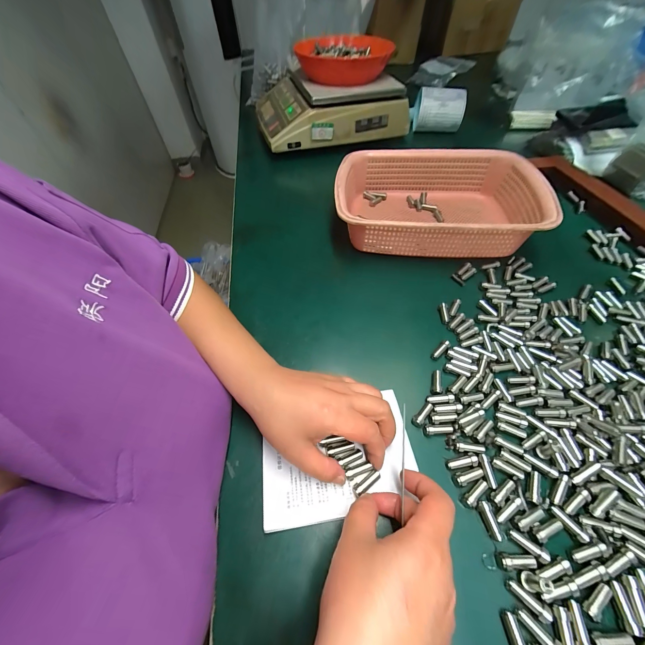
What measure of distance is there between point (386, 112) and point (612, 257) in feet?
1.678

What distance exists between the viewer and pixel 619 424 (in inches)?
10.31

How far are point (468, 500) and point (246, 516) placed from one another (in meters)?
0.188

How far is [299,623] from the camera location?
7.58 inches

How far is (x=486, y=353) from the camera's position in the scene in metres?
0.316

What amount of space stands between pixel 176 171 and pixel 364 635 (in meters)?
2.626

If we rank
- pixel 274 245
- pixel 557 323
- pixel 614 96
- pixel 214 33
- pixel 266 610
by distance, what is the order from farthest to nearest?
pixel 214 33 → pixel 614 96 → pixel 274 245 → pixel 557 323 → pixel 266 610

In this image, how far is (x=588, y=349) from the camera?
1.040 feet

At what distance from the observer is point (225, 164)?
2081 millimetres

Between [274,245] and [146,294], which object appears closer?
[146,294]

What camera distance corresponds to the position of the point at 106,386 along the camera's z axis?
0.582ft

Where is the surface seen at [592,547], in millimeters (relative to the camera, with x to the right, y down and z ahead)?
(209, 175, 214)

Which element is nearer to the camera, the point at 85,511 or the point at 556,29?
the point at 85,511

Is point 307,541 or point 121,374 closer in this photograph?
point 121,374

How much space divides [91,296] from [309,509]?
0.236 meters

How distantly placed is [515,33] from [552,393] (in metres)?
1.542

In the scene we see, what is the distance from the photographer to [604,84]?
2.129 ft

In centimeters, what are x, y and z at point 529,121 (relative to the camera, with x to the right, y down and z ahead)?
(52.6, -51.0, 70.0)

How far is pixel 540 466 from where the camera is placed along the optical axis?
0.815ft

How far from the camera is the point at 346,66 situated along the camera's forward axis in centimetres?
55.4

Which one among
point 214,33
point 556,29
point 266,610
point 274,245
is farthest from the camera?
point 214,33

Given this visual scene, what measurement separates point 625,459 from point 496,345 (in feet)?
0.458

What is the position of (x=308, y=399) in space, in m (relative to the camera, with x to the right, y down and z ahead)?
(-0.012, 0.064, 0.229)
